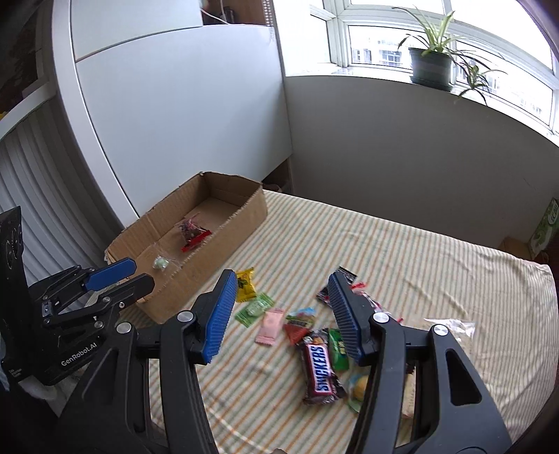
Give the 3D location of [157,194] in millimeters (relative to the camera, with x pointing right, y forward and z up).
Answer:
(-262, 404, 55)

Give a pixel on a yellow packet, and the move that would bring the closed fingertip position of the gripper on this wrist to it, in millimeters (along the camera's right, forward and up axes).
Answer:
(245, 279), offset (-47, 142, -41)

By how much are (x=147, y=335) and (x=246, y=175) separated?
61.5 cm

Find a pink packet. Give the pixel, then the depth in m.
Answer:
(269, 327), 0.225 m

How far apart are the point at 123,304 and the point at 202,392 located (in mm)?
136

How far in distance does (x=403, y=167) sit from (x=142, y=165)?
736mm

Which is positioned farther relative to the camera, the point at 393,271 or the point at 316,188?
the point at 316,188

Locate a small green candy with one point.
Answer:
(161,263)

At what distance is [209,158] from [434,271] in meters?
0.524

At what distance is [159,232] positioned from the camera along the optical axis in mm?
359

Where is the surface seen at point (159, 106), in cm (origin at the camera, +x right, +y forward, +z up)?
(-24.4, 33.8, 23.0)

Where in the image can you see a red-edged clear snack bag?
(191, 232)

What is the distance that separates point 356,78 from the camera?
524 millimetres

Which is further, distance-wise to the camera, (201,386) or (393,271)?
(393,271)

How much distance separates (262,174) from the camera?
2.354ft

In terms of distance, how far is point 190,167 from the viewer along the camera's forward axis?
1.513 feet

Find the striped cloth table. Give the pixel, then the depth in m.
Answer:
(402, 251), 0.274 m

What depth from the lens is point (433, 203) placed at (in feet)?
2.047

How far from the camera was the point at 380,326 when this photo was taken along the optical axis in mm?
68

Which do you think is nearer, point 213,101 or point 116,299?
point 116,299

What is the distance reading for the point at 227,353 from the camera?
20.4 cm

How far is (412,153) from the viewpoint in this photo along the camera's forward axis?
1.877 ft

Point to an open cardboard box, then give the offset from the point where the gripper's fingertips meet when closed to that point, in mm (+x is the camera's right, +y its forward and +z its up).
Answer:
(245,217), offset (-53, 180, 42)
